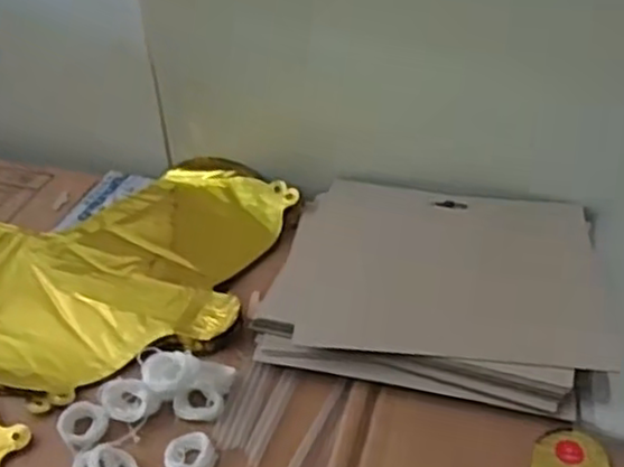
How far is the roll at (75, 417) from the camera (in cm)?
45.2
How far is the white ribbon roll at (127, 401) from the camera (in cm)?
46.4
